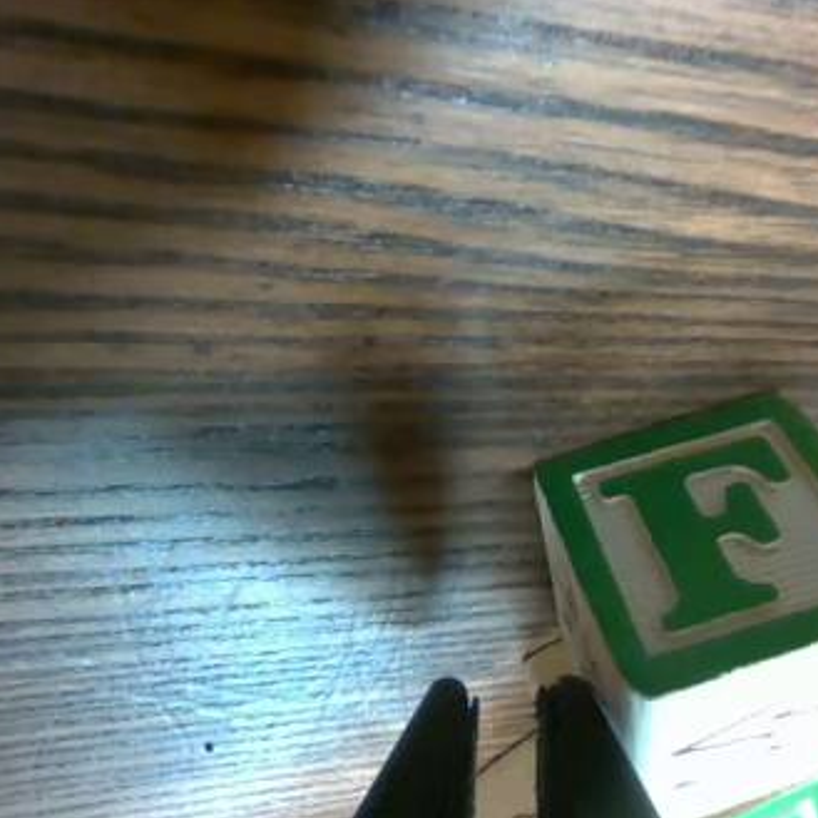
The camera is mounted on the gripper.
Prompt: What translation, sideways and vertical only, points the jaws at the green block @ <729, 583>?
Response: right: 0.9 in, then up: 1.1 in

